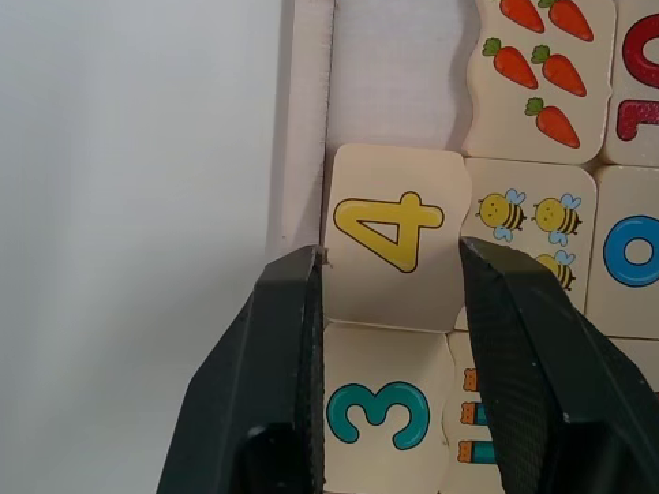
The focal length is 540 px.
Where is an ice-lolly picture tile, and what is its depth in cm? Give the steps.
Pixel: (397, 209)
Opposite edges: (390, 324), (401, 149)
Size in the image = √((401 - 390)² + (324 - 149)²) = 175 px
Real size ≈ 3.5 cm
Distance = focal length · real size / size in the image = 540 · 3.5 / 175 = 10.8 cm
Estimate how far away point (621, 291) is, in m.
0.111
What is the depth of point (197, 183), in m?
0.113
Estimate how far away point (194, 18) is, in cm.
11.1
